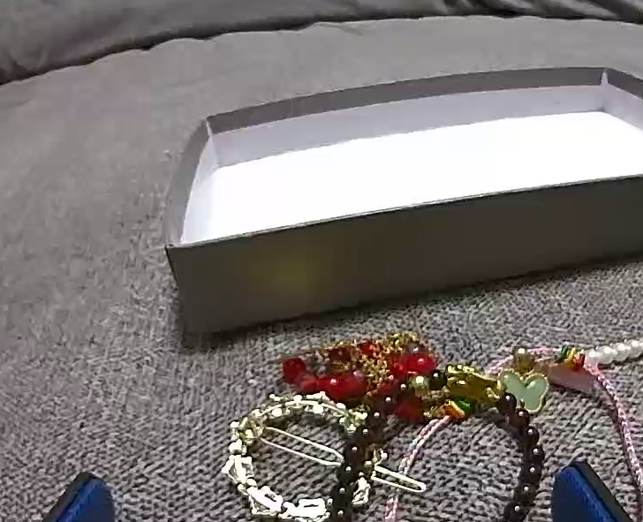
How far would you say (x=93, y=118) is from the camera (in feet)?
1.67

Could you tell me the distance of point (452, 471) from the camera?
12.9cm

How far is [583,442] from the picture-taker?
131mm

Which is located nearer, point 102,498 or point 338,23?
point 102,498

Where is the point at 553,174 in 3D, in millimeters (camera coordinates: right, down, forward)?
(126, -50, 279)

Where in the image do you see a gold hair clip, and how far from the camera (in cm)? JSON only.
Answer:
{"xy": [311, 452], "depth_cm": 13.9}

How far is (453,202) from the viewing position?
0.17 metres

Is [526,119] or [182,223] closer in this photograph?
[182,223]

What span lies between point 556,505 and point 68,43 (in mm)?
965

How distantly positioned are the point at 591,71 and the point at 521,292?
256 millimetres

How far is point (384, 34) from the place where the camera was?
67.4 cm

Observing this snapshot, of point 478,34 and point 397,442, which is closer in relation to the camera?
point 397,442

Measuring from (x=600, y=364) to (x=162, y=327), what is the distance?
0.517ft

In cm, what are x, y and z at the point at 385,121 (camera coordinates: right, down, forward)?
(4.2, -9.3, 35.1)

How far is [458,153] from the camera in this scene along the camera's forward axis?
0.32 m

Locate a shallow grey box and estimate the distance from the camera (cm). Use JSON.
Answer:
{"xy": [476, 253], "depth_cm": 18.6}

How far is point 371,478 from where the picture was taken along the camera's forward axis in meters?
0.13

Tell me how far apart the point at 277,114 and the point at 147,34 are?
23.38 inches

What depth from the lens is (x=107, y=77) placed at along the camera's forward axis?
677mm

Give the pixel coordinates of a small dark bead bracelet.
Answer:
(450, 518)
